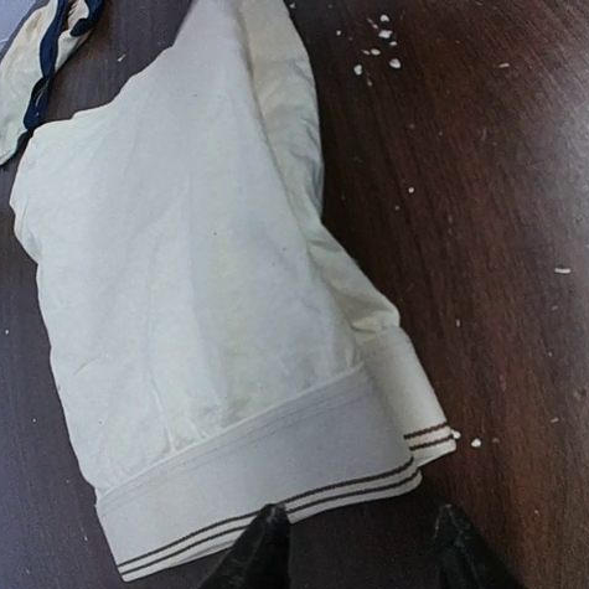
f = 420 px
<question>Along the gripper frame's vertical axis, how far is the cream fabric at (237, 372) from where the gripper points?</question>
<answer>up by 2.2 centimeters</answer>
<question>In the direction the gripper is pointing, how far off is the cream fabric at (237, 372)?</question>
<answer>~3.6 centimeters</answer>
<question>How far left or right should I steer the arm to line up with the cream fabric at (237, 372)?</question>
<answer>left by 3.6 centimeters</answer>
